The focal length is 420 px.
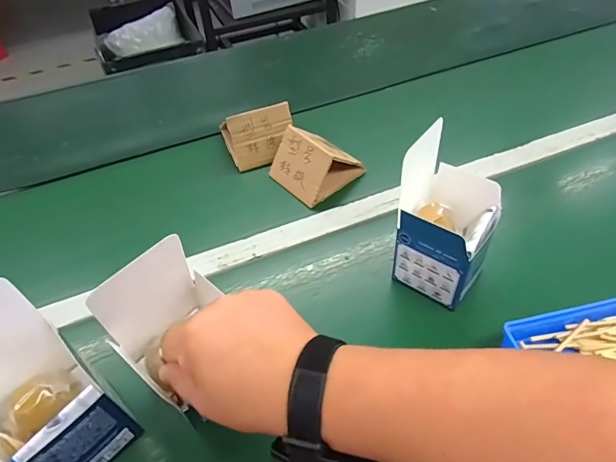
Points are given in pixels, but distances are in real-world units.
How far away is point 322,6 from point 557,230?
4.726ft

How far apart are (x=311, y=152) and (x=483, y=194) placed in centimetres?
24.4

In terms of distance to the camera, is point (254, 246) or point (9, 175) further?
point (9, 175)

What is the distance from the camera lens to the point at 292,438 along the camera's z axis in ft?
0.816

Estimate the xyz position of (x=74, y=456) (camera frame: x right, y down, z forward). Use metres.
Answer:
(-0.195, 0.189, 0.350)

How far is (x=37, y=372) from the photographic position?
363 millimetres

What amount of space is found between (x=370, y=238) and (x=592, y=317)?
0.257 metres

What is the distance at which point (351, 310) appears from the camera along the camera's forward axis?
0.500 metres

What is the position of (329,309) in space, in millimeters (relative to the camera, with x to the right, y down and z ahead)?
(26, 93, 499)

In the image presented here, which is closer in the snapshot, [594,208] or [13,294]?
[13,294]

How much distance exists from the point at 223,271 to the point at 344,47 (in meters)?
0.611

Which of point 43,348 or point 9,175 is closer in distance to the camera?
point 43,348

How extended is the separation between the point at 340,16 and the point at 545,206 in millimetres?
1309

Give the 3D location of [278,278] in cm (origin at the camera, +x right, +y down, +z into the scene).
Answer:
(-3.7, 5.9, 52.3)

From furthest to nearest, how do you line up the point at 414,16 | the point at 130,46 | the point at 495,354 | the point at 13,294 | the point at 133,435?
the point at 130,46 > the point at 414,16 > the point at 133,435 > the point at 13,294 > the point at 495,354

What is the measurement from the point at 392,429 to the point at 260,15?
209.1cm

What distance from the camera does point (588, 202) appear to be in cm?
140.5

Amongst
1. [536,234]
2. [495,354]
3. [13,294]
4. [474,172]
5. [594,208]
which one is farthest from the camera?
[536,234]

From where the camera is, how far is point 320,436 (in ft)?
0.812

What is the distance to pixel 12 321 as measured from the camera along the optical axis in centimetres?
33.1

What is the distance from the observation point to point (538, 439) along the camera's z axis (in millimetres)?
204

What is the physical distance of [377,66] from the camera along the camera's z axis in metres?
0.860

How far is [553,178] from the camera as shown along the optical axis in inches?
57.59
